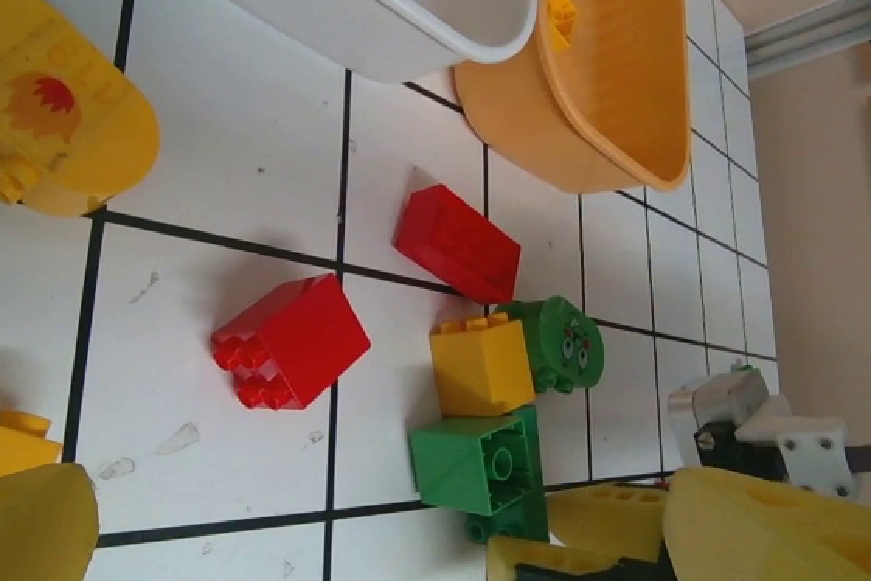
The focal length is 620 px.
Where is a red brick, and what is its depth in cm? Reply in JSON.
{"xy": [289, 342], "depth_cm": 20.3}
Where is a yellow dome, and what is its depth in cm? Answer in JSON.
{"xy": [33, 98], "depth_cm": 15.9}
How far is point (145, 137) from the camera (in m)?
0.178
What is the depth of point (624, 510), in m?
0.273
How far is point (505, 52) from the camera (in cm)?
24.9
